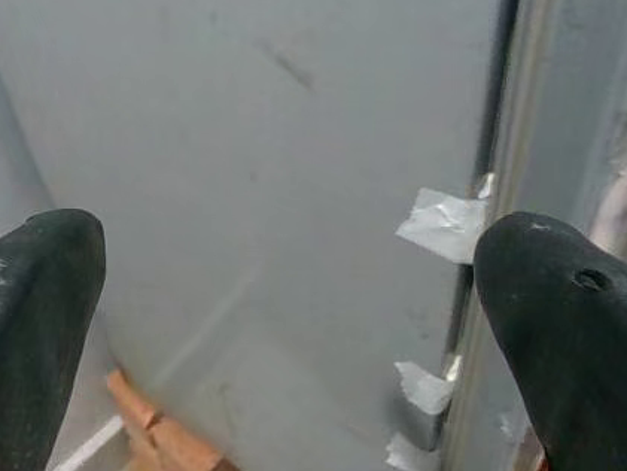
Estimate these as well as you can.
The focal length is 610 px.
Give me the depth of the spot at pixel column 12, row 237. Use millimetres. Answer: Close to 79 mm.
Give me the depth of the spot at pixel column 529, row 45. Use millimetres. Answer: Close to 211 mm.
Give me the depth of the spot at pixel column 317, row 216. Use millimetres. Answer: Close to 330 mm.
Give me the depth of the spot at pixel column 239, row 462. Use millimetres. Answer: Close to 673 mm.
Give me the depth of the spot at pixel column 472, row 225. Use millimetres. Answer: Close to 271 mm.
